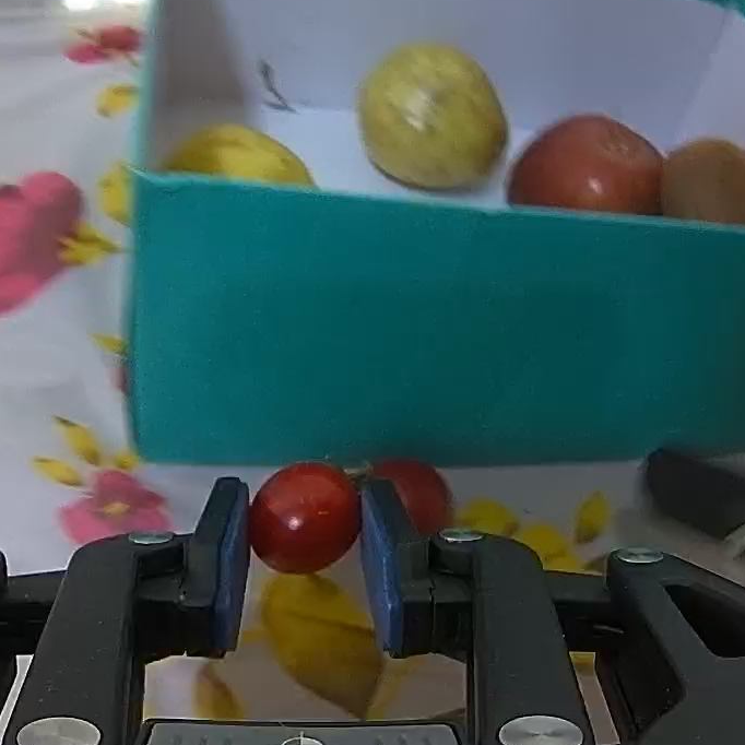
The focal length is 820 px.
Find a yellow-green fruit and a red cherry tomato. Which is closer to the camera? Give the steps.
Yellow-green fruit: at (433, 121), depth ≈ 32.8 cm
Red cherry tomato: at (305, 520), depth ≈ 13.2 cm
Comparison: 13.2 < 32.8
Closer to the camera: red cherry tomato
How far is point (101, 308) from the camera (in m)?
0.285
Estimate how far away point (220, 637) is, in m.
0.095
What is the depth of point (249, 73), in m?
0.382
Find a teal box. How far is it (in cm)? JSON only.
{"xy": [347, 318], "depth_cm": 20.2}
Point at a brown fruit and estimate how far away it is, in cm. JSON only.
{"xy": [711, 180], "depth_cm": 27.8}
